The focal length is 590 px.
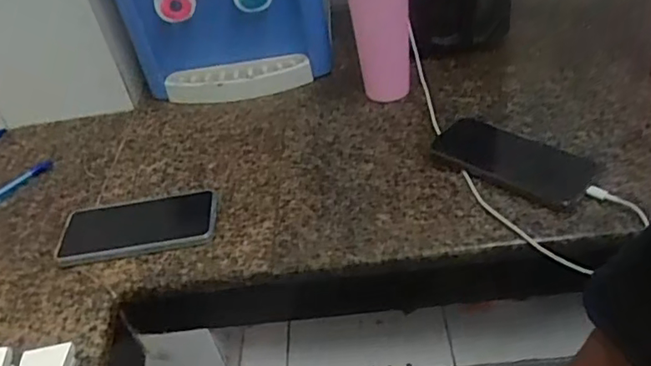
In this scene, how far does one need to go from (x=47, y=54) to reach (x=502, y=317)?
2.405 ft

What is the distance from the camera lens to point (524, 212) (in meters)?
0.576

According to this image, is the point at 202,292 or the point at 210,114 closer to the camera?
the point at 202,292

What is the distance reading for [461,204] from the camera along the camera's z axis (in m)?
0.600

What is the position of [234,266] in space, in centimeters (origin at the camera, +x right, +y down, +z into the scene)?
(-9.0, 8.4, 58.6)

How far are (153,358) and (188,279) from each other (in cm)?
15.1

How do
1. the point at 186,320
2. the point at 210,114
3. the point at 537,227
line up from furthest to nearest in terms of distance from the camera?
1. the point at 210,114
2. the point at 186,320
3. the point at 537,227

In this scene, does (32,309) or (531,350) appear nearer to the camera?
(32,309)

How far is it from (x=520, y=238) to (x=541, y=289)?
69mm

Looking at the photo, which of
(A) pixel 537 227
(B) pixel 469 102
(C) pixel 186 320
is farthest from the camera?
(B) pixel 469 102

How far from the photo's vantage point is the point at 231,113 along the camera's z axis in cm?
80.5

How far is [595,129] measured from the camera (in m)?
0.660

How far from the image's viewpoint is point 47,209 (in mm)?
699

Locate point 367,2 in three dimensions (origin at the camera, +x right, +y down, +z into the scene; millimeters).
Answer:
(48, -206, 674)

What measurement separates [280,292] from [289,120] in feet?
0.852

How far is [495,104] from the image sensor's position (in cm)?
72.1

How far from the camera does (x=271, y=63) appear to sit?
2.689 ft

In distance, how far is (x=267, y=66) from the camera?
814 millimetres

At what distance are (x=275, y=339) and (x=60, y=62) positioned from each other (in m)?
0.519

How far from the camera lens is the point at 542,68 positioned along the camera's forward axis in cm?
77.4

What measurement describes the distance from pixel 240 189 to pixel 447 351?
0.313m

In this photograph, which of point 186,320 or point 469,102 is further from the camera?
point 469,102

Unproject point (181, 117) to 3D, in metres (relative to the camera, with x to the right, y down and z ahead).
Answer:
(-0.202, -0.092, 0.825)
